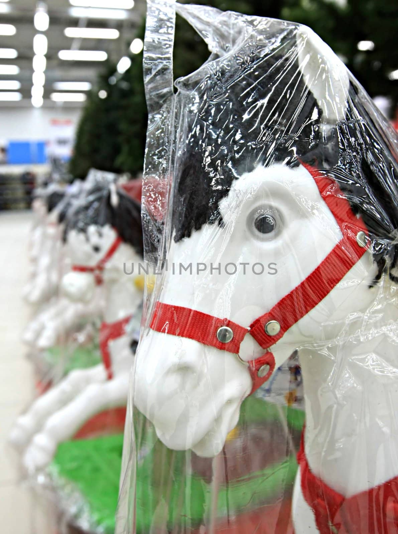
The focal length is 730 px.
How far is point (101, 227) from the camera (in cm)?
132.8
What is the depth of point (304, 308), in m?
0.724
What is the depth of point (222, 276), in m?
0.723
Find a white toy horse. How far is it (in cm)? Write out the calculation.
Pixel: (93, 266)
Edges: (42, 467), (123, 193)
Size in the image = sqrt((123 - 42)^2 + (467 - 193)^2) = 286 px
Physical size: about 52.0 cm
Depth = focal length * physical size / size in the image = 730 * 52.0 / 286 = 132.7 cm
